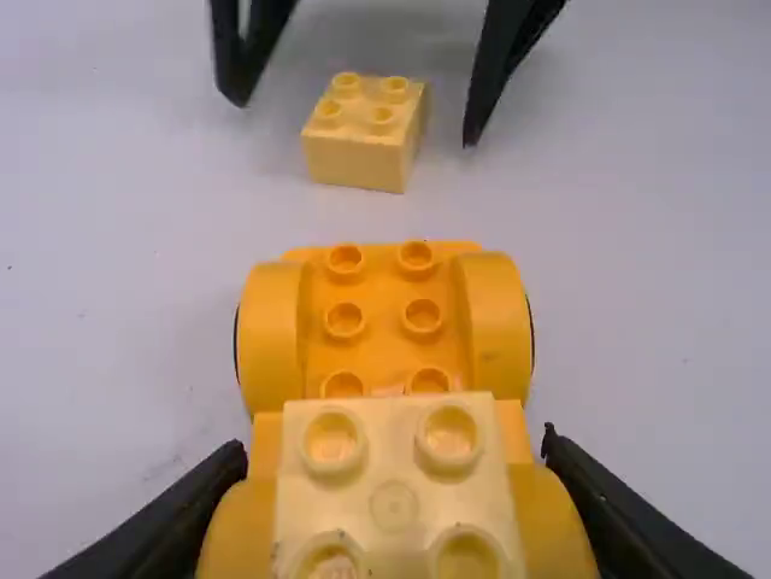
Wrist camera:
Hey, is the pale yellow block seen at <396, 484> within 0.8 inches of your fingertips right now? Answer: No
